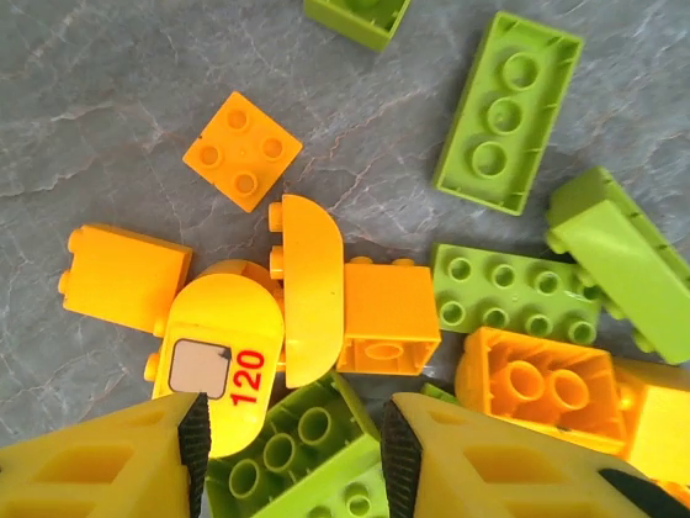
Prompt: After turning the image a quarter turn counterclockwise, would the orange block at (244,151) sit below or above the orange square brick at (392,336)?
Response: below

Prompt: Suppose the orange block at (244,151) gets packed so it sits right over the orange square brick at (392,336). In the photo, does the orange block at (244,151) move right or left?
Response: right

